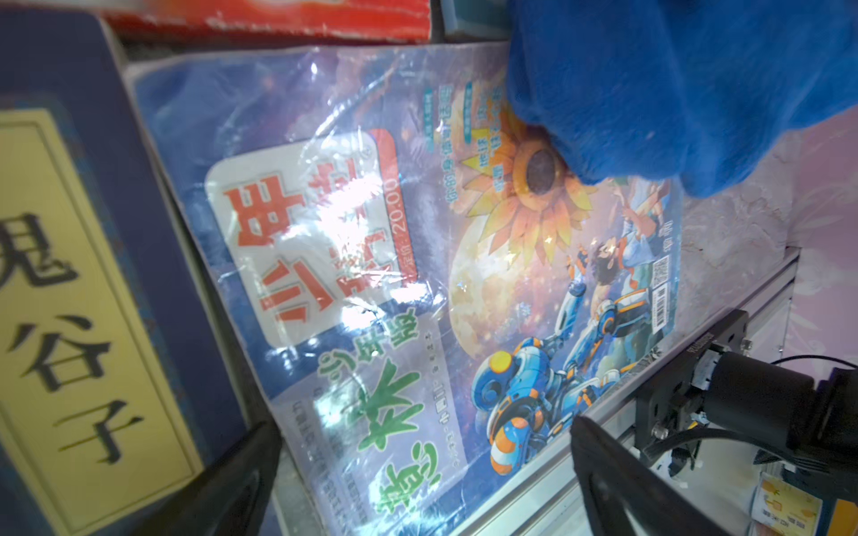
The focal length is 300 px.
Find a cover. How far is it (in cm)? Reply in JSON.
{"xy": [445, 289], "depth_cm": 12.2}
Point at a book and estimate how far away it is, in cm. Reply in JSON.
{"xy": [120, 412], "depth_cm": 7.0}
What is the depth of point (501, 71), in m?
0.116
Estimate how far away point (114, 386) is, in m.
0.069
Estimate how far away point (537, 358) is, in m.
0.160
